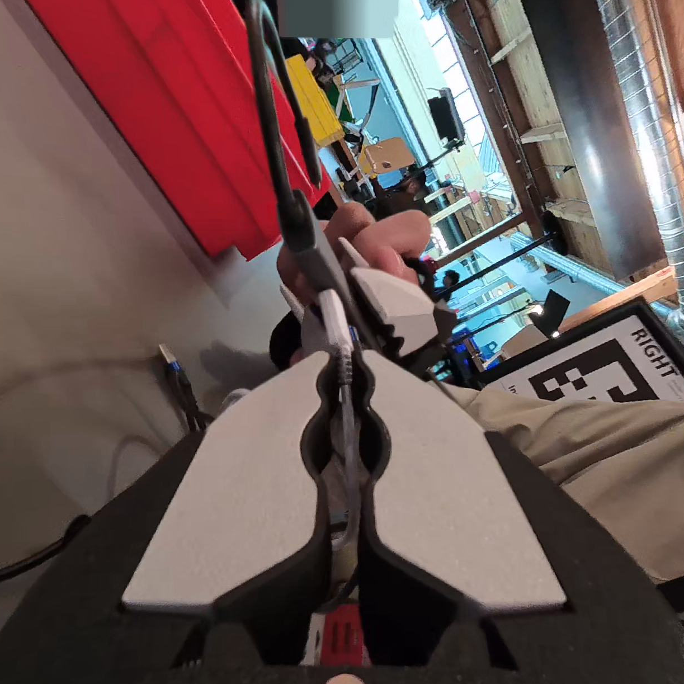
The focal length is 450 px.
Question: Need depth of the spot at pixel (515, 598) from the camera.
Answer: I'd say 5.9 cm.

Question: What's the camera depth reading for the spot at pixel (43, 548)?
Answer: I'd say 14.4 cm.

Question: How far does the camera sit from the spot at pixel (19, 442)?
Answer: The camera is 15.7 cm from the spot at pixel (19, 442).

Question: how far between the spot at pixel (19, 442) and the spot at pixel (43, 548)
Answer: Roughly 3.8 cm.

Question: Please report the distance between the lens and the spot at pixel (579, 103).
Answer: The camera is 395.0 cm from the spot at pixel (579, 103).

